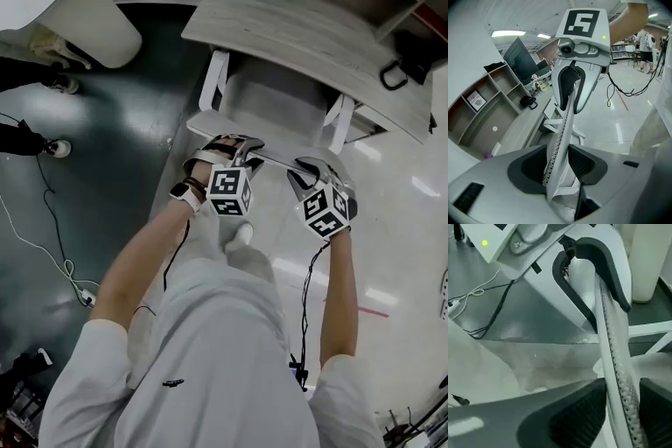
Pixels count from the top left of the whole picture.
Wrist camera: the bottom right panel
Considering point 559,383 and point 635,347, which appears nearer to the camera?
point 635,347

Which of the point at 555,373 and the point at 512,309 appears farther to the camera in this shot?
the point at 512,309

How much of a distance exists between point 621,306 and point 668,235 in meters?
0.98

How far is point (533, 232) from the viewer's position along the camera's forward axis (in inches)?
4.36

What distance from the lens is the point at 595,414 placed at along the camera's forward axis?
0.10m

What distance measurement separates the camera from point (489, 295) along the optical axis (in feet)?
4.44

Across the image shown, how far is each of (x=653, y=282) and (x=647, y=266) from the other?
0.489ft

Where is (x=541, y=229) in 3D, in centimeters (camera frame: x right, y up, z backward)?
(-2.2, 8.6, -10.9)

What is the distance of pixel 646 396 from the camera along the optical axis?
0.08m

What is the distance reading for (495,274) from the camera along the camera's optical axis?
156.2 centimetres

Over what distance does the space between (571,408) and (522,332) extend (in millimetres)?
1011

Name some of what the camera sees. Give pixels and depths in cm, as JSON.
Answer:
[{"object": "backrest", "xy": [609, 331], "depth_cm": 12.3}]

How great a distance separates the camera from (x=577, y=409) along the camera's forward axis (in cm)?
7.9

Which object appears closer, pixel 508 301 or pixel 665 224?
pixel 665 224

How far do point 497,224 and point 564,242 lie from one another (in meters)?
0.06

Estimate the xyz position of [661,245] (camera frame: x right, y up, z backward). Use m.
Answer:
(0.637, 0.606, -0.685)

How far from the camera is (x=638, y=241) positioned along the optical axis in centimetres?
77.5

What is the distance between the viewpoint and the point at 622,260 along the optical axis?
0.12 metres
